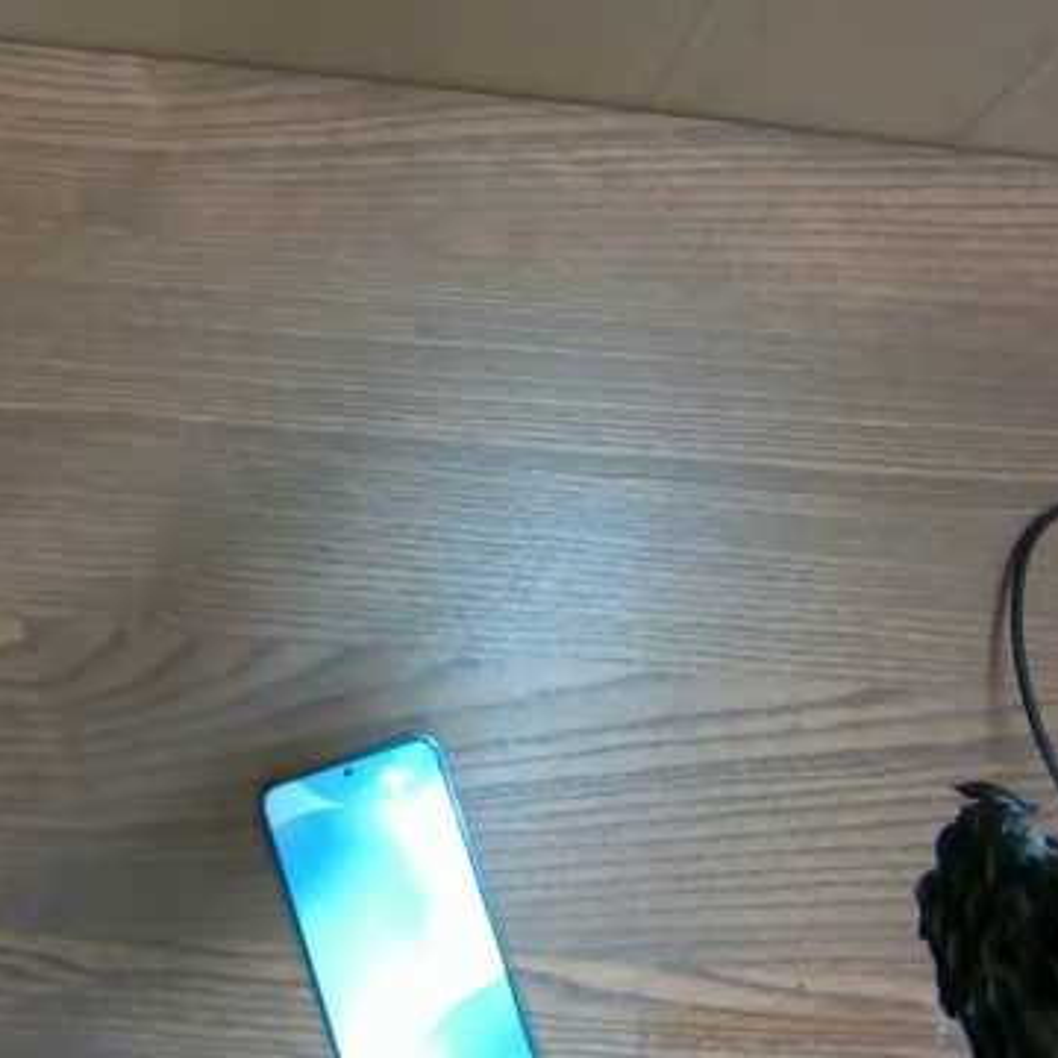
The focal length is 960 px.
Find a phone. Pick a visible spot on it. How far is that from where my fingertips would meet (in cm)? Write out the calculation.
Where the fingertips would meet: pixel (407, 869), depth ≈ 9.5 cm
Phone: pixel (365, 824), depth ≈ 38.4 cm
Forward = object depth - fingertip depth = 38.4 - 9.5 = 28.9 cm
Right of the fingertips ≈ -2.0 cm
Down from the fingertips ≈ 8.4 cm
Distance = sqrt(forward^2 + right^2 + down^2) = sqrt(28.9^2 + (-2.0)^2 + 8.4^2) = 30.2 cm
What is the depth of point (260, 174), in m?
0.425
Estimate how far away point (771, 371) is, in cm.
43.4
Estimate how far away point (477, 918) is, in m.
0.384
